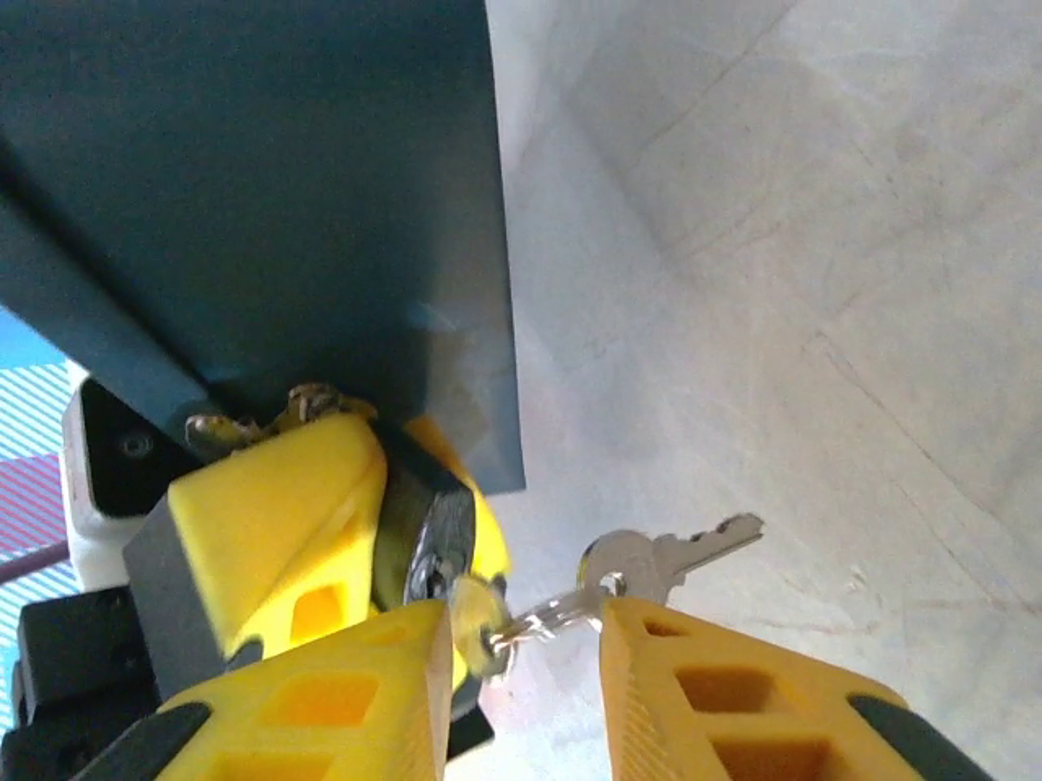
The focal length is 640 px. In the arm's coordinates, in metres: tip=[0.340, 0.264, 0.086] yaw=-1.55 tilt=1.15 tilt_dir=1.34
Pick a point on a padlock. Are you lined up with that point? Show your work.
Padlock: at (437, 544)
Spot straight below the gripper: (864, 534)
Offset right in the image: about -0.017 m
Offset up in the image: about 0.008 m
Image right, in the arm's axes = (cos(yaw), sin(yaw)) = (cos(-1.55), sin(-1.55)) = (0.021, -1.000)
Image up, in the arm's axes = (-sin(yaw), cos(yaw)) = (1.000, 0.021)
Move = offset right * image right + offset up * image up = -0.017 * (0.021, -1.000) + 0.008 * (1.000, 0.021) = (0.008, 0.017) m
Target = tip + move = (0.340, 0.264) + (0.008, 0.017) = (0.348, 0.281) m
Distance to move = sqrt(0.008^2 + 0.017^2) = 0.019 m
Lined up (within 0.02 m)? 0.019 < 0.02, so yes
